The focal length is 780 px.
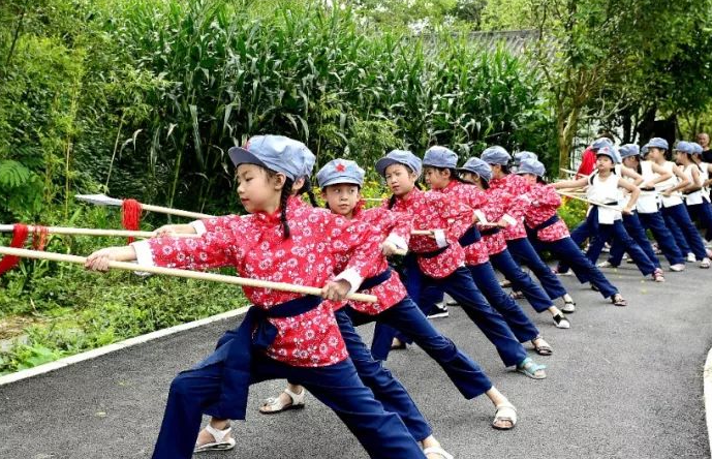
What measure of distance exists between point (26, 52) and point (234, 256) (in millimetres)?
5165

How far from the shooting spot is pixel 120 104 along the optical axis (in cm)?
909

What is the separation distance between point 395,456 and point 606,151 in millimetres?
6972

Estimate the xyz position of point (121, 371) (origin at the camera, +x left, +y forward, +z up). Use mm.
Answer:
(1660, 5716, -1007)

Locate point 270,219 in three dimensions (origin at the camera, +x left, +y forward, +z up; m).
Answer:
(0.38, 3.55, 0.05)

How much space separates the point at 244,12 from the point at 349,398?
23.6 ft

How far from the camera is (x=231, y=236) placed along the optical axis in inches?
140

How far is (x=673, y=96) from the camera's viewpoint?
18.2 m

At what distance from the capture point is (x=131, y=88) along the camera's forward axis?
861cm

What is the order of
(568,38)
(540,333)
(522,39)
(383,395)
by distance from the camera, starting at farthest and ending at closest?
(522,39), (568,38), (540,333), (383,395)

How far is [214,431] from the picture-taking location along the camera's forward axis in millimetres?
4448

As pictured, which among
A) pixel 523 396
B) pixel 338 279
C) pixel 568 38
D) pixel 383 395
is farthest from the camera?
pixel 568 38

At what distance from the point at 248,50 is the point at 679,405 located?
618 centimetres

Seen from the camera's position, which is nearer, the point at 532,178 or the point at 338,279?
the point at 338,279

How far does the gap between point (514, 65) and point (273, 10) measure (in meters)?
4.72

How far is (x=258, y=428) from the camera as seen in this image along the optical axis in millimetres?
4771

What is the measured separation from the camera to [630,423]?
4.94 m

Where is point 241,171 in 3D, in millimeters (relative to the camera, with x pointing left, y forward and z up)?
(506, 3511, 260)

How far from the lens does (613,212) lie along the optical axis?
9772 mm

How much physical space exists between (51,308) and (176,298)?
3.58ft

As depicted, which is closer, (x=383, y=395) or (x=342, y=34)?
(x=383, y=395)

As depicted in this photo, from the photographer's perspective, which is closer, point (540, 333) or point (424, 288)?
point (424, 288)

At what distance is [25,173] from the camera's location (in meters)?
7.59
